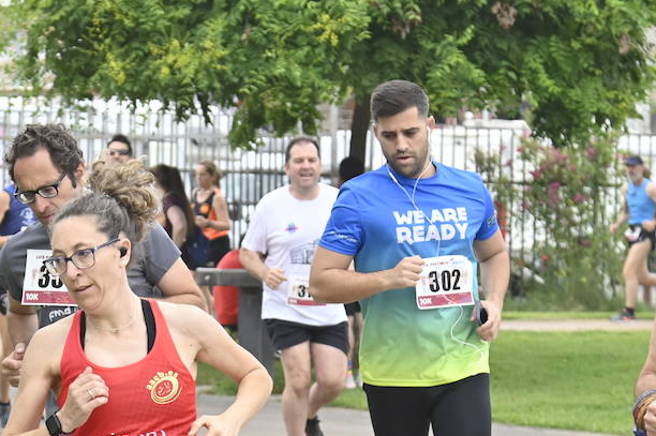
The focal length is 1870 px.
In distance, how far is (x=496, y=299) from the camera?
7.04m

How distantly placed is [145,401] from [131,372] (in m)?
0.08

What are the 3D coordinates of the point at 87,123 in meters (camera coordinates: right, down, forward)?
(-3.16, -1.24, 24.51)

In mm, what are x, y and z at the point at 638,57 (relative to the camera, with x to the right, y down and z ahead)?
(2546, -1319, 15774)

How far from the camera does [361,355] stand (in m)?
7.01

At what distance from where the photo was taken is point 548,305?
25.9 metres

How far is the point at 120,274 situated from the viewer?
15.9ft

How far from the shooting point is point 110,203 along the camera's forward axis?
16.2 feet

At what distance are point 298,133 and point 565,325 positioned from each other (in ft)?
14.1

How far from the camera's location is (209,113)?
16.3 meters

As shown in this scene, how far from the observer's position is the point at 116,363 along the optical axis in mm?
4732

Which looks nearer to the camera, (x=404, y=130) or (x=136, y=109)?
(x=404, y=130)

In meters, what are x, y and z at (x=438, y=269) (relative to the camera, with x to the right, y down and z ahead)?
(0.40, 0.19, 6.87)

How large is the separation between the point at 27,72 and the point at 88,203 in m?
11.7

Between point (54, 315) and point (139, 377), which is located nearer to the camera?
point (139, 377)

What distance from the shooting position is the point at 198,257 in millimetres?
17853

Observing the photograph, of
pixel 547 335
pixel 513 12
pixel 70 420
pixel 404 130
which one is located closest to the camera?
pixel 70 420

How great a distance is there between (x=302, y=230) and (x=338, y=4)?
380cm

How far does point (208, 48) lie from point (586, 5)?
2.98m

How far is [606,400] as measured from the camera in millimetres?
15145

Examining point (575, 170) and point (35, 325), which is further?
point (575, 170)

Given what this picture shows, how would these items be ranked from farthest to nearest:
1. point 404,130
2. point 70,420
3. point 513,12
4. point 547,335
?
point 547,335
point 513,12
point 404,130
point 70,420

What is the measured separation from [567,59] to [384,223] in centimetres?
849
